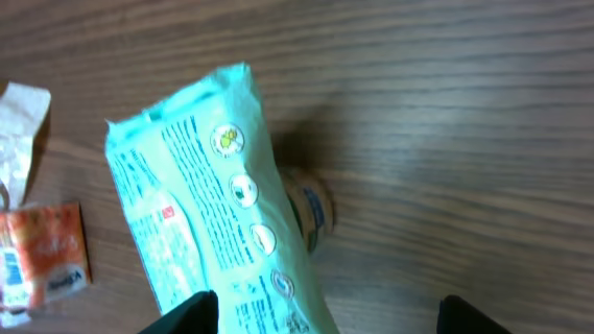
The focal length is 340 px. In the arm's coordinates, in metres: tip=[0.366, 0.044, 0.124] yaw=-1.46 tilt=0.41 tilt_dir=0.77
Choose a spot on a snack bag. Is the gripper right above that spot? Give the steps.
Snack bag: at (207, 210)
Spot straight below the gripper: (383, 219)
Gap right in the image ≈ -0.056 m
Gap up in the image ≈ 0.021 m
Image right, in the arm's axes = (cos(yaw), sin(yaw)) = (cos(-1.46), sin(-1.46)) = (0.111, -0.994)
Image up, in the arm's axes = (-sin(yaw), cos(yaw)) = (0.994, 0.111)
Move = gap right × image right + gap up × image up = -0.056 × (0.111, -0.994) + 0.021 × (0.994, 0.111) = (0.015, 0.058) m
Target = tip + move = (0.366, 0.044) + (0.015, 0.058) = (0.381, 0.102) m
Length of the move = √(0.015² + 0.058²) = 0.060 m
Lined up (within 0.02 m)? 0.060 ≥ 0.02, so no
